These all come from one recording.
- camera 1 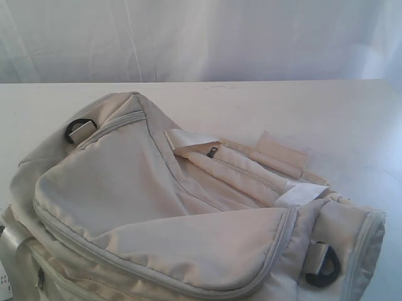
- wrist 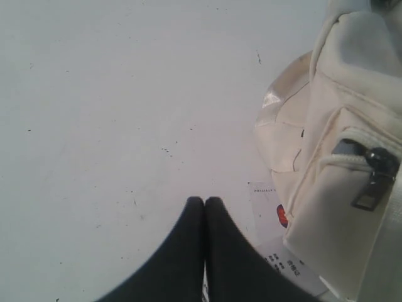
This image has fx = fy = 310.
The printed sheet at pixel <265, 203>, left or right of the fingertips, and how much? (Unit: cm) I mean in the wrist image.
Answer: Looks like 5.6cm right.
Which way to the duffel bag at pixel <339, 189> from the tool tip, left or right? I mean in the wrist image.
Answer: Pretty sure it's right.
